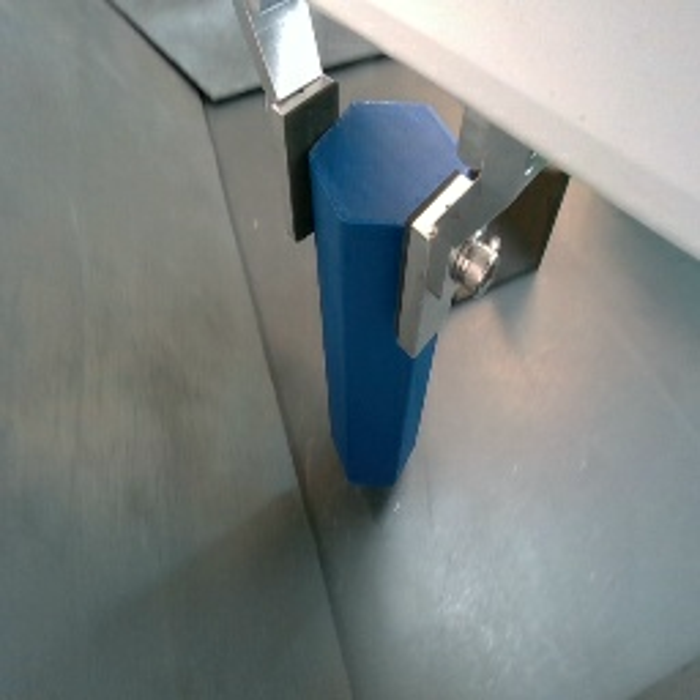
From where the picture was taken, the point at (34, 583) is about 14.6 cm away.
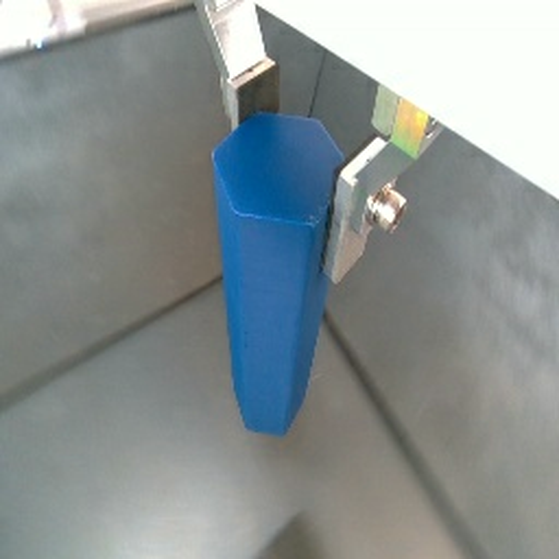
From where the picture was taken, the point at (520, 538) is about 27.0 cm away.
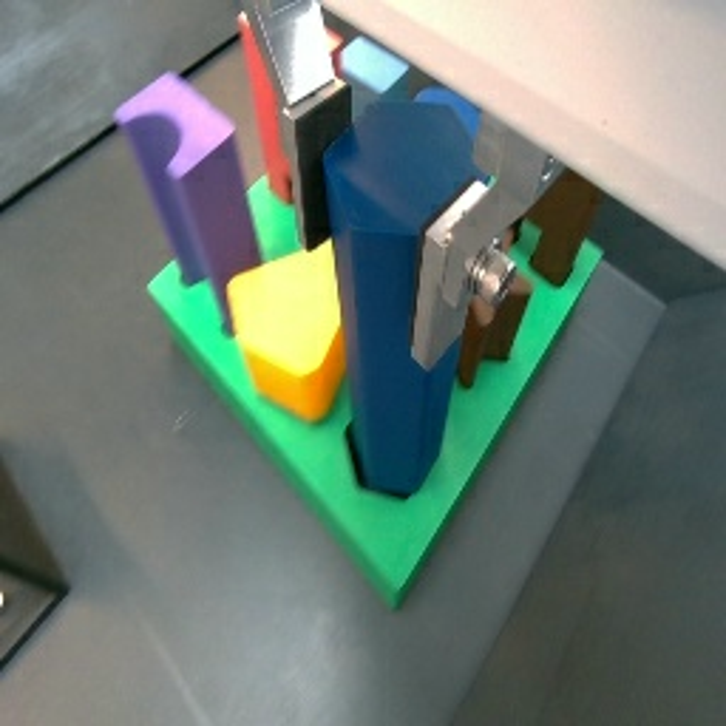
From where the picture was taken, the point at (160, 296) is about 30.6 cm away.
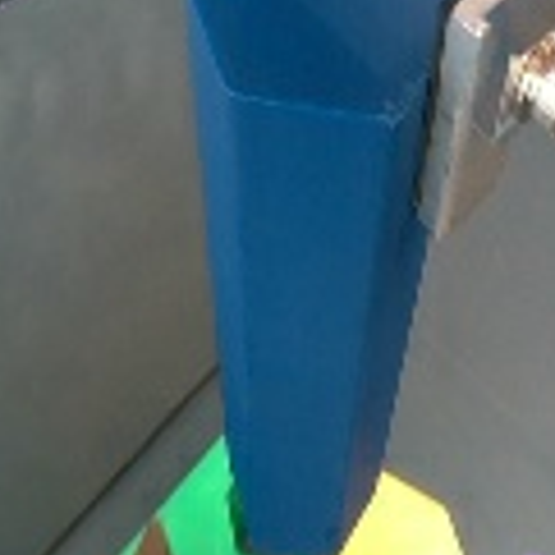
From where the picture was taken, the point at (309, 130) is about 11.5 cm away.
